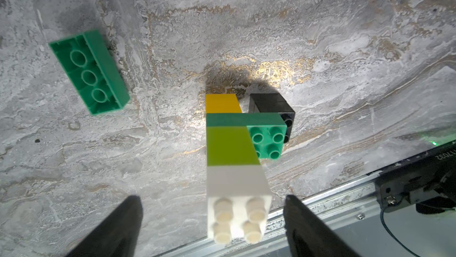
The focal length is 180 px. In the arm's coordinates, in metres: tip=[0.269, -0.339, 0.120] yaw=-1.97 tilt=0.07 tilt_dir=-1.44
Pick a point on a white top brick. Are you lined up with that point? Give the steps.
White top brick: pixel (238, 217)
Where the gripper would land: (213, 207)
Offset right in the image ≈ 0.013 m
Offset up in the image ≈ 0.001 m
Image right, in the arm's axes = (cos(yaw), sin(yaw)) = (cos(-1.97), sin(-1.97)) = (-0.389, -0.921)
Image up, in the arm's axes = (-sin(yaw), cos(yaw)) = (0.921, -0.389)
Move = offset right × image right + offset up × image up = 0.013 × (-0.389, -0.921) + 0.001 × (0.921, -0.389) = (-0.004, -0.012) m
Goal = tip + move = (0.269, -0.339) + (-0.004, -0.012) = (0.265, -0.351) m
Distance to move = √((-0.004)² + (-0.012)²) = 0.013 m
Lined up (within 0.02 m)? 0.013 < 0.02, so yes
